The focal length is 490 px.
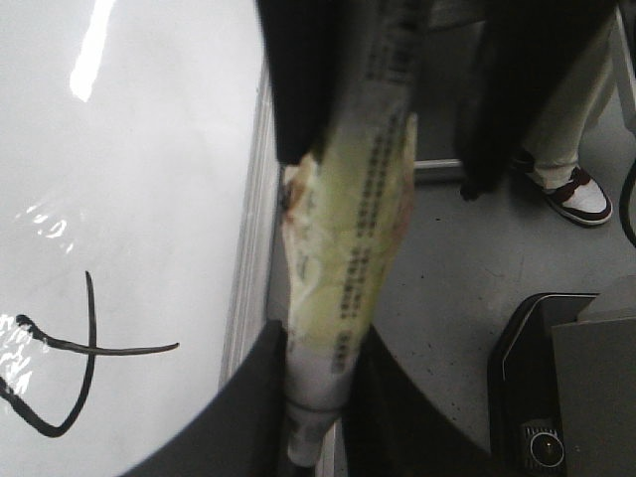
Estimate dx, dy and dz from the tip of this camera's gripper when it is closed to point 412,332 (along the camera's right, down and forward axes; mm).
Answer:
(197, 204, 908)

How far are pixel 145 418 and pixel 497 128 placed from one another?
0.634 ft

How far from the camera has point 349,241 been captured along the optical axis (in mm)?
88

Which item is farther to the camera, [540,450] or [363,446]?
[540,450]

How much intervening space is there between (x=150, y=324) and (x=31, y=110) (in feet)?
0.34

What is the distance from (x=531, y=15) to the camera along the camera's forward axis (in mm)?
67

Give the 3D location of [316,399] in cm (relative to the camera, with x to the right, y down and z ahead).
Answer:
(0.0, 3.6, 9.7)

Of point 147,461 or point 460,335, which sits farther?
point 460,335

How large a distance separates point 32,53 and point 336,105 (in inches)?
7.57

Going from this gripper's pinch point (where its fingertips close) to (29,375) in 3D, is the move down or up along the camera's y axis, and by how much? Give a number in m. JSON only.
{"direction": "down", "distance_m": 0.026}

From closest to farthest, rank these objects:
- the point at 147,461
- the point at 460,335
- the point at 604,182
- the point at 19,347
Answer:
the point at 147,461
the point at 19,347
the point at 460,335
the point at 604,182

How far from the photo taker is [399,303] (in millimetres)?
1054

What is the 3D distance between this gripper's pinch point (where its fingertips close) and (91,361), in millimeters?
128

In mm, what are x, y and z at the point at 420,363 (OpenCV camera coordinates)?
(206, 292, 994)

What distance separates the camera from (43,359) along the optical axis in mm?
191

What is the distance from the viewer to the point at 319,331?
93 mm

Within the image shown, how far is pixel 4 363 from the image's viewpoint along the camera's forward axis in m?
0.18

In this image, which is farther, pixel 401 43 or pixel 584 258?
pixel 584 258

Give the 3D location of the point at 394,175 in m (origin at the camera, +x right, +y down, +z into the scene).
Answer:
(0.013, -0.008, 0.087)

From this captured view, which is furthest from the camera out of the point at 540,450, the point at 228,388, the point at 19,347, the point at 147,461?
the point at 540,450

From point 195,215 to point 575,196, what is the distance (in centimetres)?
101.5

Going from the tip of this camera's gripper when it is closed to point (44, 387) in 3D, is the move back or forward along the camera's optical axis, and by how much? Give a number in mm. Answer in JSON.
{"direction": "forward", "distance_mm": 72}

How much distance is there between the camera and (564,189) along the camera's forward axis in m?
1.06

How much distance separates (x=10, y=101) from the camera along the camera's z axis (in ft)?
0.67

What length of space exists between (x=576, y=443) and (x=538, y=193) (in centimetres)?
56.4

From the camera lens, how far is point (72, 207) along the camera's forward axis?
0.693 feet

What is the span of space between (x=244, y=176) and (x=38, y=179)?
0.10 meters
